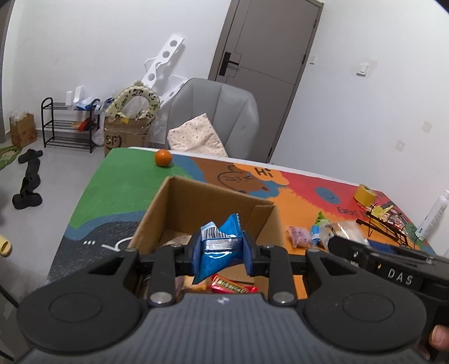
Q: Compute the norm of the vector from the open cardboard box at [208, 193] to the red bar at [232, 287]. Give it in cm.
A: Close to 12.9 centimeters.
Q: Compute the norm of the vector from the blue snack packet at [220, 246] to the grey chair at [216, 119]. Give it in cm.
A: Close to 104.2 centimeters.
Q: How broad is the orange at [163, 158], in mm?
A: That'd be about 44 millimeters.
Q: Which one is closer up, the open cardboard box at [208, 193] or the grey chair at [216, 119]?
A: I'd say the open cardboard box.
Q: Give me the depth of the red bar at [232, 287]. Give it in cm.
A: It's 24.5 centimeters away.
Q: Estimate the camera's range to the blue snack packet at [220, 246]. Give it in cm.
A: Depth: 13.3 centimeters.
